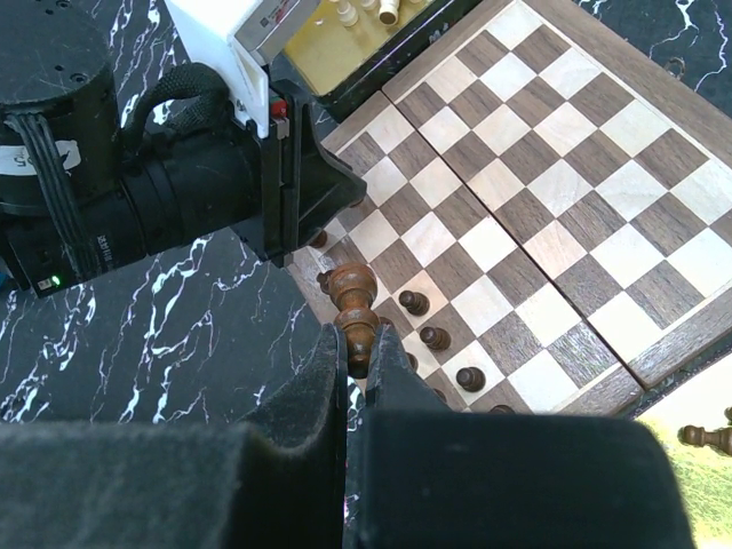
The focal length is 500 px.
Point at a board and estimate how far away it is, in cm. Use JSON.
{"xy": [670, 223], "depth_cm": 29.3}
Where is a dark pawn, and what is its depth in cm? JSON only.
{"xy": [415, 302], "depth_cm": 32.6}
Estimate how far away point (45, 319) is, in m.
0.514
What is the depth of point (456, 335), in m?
0.324
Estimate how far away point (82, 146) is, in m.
0.168
